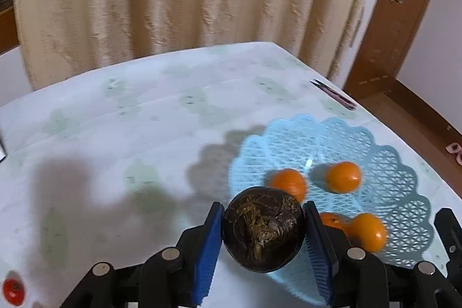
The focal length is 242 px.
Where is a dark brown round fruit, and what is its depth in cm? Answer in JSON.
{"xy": [263, 229], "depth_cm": 9.5}
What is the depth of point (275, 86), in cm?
41.7
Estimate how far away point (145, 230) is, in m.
0.202
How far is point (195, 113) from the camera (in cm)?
32.9
